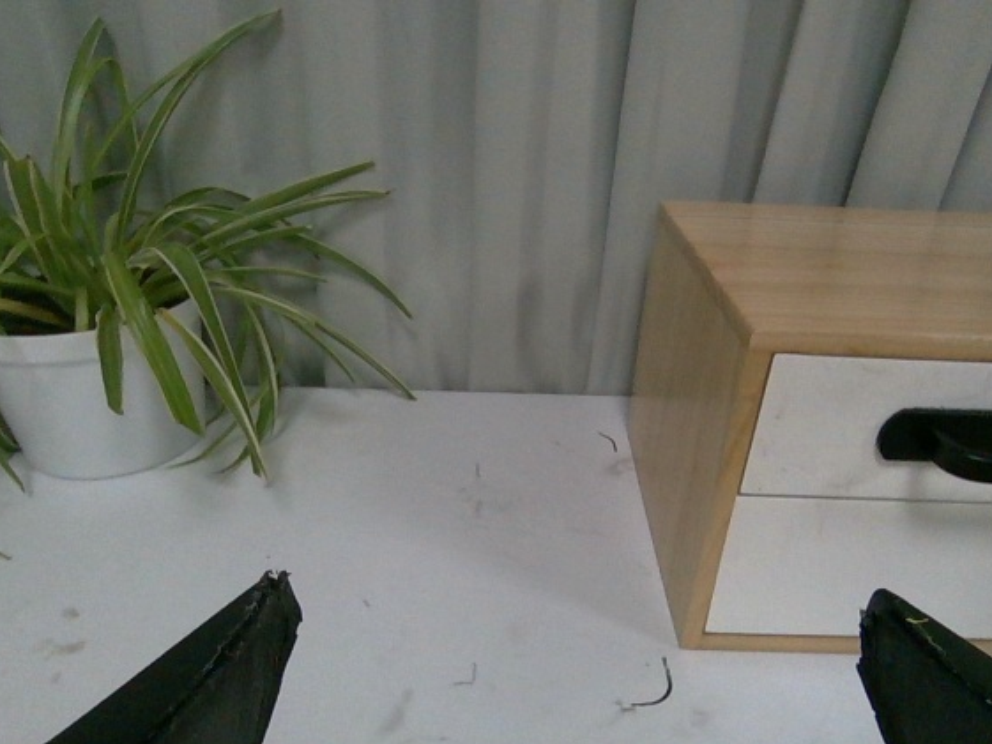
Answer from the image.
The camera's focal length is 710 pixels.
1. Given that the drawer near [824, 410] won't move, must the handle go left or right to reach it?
left
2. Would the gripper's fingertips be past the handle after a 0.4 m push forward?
Yes
